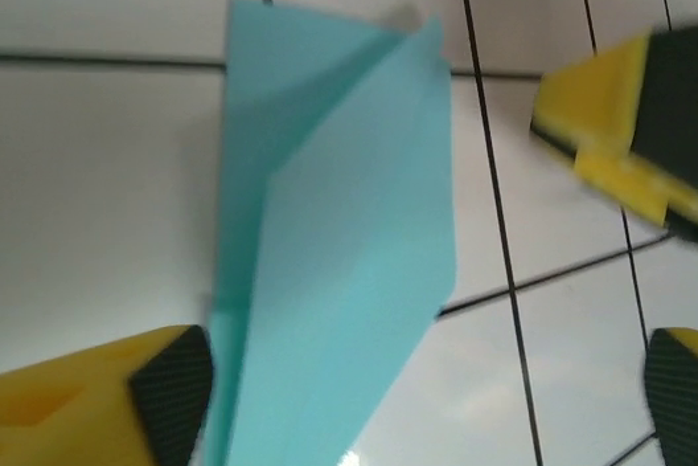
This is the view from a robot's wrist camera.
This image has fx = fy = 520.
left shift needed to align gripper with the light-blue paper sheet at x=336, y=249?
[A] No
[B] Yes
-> [B]
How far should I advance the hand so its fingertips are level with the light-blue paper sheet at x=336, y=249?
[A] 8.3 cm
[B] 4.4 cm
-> [A]
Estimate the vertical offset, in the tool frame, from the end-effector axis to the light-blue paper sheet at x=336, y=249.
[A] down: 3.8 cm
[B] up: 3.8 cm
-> [A]
